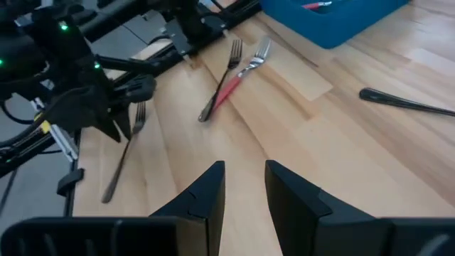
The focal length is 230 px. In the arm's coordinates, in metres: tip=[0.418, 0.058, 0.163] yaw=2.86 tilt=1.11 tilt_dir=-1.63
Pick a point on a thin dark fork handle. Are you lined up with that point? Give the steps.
Thin dark fork handle: at (370, 94)
Spot straight below the gripper: (306, 250)
Error right in the image ≈ 0.119 m
Error up in the image ≈ 0.171 m
Image right, in the arm's axes = (cos(yaw), sin(yaw)) = (cos(2.86), sin(2.86)) = (-0.961, 0.278)
Image up, in the arm's axes = (-sin(yaw), cos(yaw)) = (-0.278, -0.961)
Move = error right * image right + error up * image up = 0.119 * (-0.961, 0.278) + 0.171 * (-0.278, -0.961) = (-0.162, -0.131) m
New position = tip + move = (0.418, 0.058) + (-0.162, -0.131) = (0.256, -0.073) m
Distance to move = sqrt((-0.162)^2 + (-0.131)^2) = 0.208 m
Lined up (within 0.02 m)? 0.208 >= 0.02, so no
